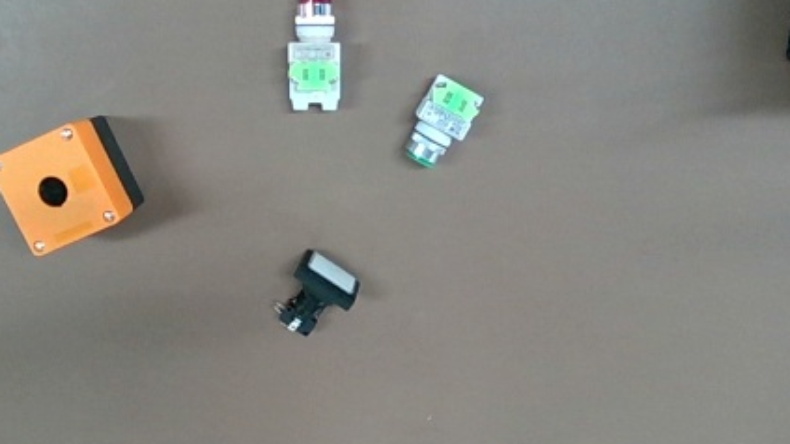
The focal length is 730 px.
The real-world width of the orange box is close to 87 mm.
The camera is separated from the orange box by 506 mm.
